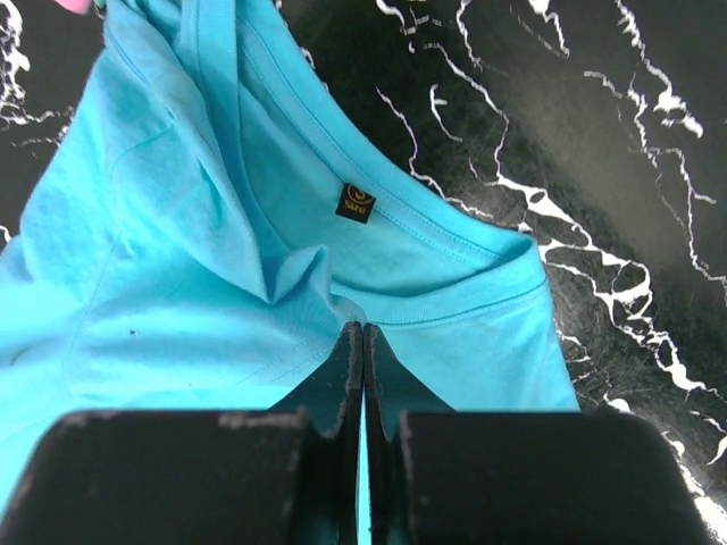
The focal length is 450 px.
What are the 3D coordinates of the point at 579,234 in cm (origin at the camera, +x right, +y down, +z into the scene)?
(10.2, -2.1, 21.3)

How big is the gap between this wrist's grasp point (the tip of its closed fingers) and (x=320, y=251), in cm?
6.7

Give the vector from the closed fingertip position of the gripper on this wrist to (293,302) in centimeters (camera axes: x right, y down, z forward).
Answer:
(-3.2, -0.8, 5.2)

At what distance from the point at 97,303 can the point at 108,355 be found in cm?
2.6

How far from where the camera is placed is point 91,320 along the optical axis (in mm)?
210

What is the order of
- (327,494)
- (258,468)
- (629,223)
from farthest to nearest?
(629,223)
(327,494)
(258,468)

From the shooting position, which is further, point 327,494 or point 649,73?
point 649,73

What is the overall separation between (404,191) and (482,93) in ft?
0.18

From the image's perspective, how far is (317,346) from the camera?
0.643 ft

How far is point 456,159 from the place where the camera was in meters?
0.21

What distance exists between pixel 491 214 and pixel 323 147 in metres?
0.09

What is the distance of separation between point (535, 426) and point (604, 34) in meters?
0.21

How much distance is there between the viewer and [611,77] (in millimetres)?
192

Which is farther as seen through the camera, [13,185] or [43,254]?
[13,185]

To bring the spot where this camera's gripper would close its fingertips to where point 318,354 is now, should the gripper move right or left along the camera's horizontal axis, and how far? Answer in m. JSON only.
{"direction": "left", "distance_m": 0.020}

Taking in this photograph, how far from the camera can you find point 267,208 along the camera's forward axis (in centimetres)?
22.0

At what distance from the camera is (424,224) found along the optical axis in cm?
21.6

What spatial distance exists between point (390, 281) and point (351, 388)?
13.8cm

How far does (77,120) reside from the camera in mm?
202

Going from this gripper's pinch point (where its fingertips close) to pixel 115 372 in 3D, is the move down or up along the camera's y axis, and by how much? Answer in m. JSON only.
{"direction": "down", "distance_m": 0.025}

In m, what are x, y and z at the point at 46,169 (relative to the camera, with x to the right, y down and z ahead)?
(-0.171, -0.057, 0.233)

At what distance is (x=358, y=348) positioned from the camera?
0.394 feet

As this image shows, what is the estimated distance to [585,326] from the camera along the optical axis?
8.93 inches

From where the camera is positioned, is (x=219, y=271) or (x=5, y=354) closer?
(x=219, y=271)

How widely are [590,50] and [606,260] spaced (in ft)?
0.31

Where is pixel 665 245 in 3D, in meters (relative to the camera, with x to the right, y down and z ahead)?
(0.142, -0.015, 0.211)

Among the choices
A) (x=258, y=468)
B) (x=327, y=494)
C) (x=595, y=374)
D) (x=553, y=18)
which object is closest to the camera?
(x=258, y=468)
